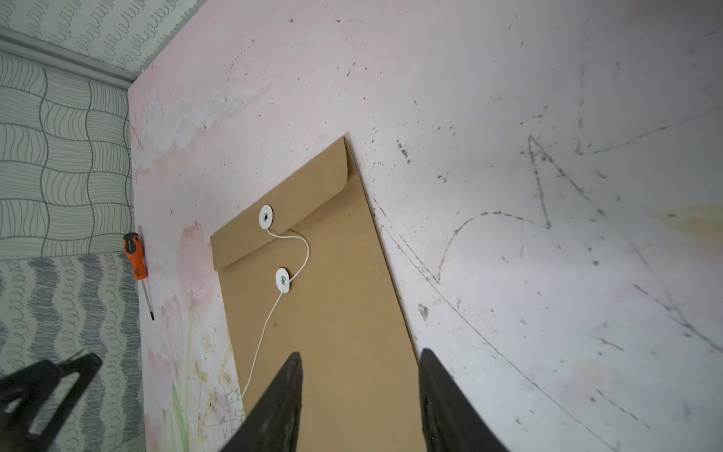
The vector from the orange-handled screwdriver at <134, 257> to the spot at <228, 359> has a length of 298 mm.
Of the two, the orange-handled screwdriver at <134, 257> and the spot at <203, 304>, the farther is the orange-handled screwdriver at <134, 257>.
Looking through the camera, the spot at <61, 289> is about 449 mm away.
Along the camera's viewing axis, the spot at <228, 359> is 323 mm out.
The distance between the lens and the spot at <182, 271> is 392 mm.
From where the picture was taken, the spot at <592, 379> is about 132 mm away.
